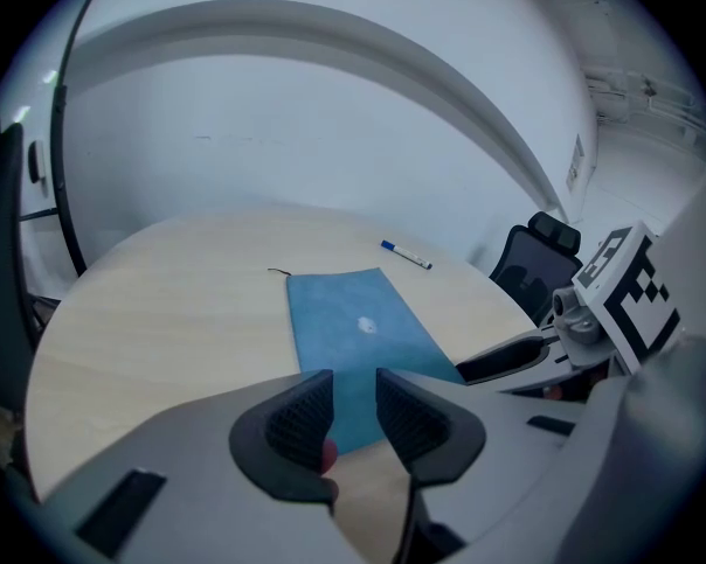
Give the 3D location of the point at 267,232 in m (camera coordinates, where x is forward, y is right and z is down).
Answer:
(0.399, -0.209, -0.120)

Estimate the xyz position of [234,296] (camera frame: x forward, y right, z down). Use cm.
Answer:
(20.9, -15.7, 1.8)

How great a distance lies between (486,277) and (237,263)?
0.706 metres

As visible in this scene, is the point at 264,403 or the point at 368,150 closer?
the point at 264,403

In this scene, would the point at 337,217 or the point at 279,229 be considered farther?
the point at 337,217

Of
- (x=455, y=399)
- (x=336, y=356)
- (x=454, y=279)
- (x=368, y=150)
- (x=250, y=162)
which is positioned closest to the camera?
(x=455, y=399)

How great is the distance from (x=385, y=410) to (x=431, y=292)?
285 mm

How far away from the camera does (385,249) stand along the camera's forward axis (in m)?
0.478

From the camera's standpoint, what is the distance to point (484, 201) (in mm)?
973

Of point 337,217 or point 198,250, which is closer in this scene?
point 198,250

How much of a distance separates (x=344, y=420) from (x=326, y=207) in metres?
0.795

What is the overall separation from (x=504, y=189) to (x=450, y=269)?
1.133 metres

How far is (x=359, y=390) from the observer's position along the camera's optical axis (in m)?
0.147

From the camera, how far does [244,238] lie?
35.1cm

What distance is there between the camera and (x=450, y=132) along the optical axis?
2.215ft

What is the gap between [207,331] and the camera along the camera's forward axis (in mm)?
157

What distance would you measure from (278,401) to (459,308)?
341 millimetres

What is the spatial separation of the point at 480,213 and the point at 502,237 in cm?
46.7

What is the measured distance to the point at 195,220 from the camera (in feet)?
1.282

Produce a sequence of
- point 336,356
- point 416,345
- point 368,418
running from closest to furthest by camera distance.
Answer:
point 368,418 < point 336,356 < point 416,345

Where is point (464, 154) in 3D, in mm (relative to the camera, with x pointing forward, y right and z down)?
(759, 613, -711)

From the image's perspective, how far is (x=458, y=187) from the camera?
871mm

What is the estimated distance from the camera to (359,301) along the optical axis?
0.788ft
